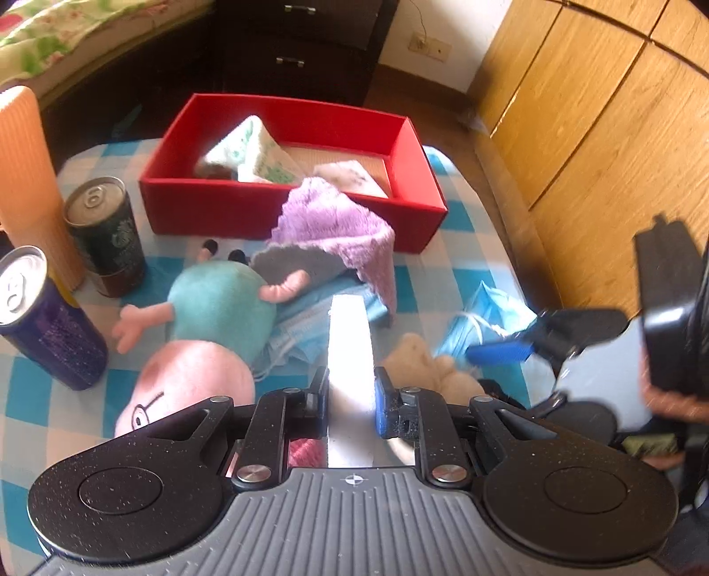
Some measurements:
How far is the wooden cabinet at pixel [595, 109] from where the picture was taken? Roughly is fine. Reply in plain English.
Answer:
Measured from the camera, the wooden cabinet at pixel [595, 109] is 496 mm away.
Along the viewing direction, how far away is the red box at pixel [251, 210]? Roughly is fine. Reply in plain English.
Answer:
The depth at the red box at pixel [251, 210] is 275 mm.
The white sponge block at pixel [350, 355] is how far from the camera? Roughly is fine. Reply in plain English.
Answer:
Seen from the camera, the white sponge block at pixel [350, 355] lies at a depth of 137 mm.
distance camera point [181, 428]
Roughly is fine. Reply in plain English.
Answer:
Point [181, 428] sits 74 mm from the camera.
